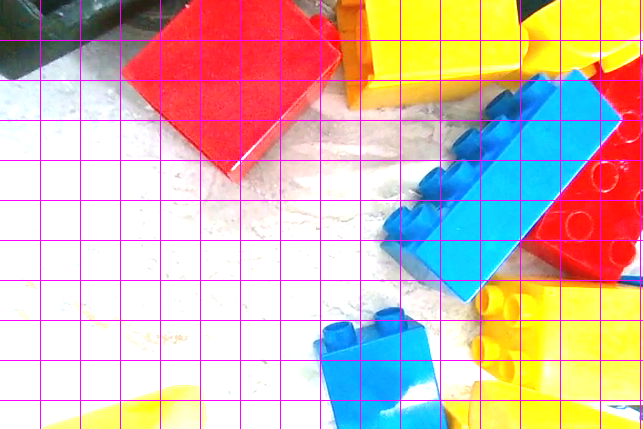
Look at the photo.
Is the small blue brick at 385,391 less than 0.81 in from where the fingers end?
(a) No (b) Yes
a
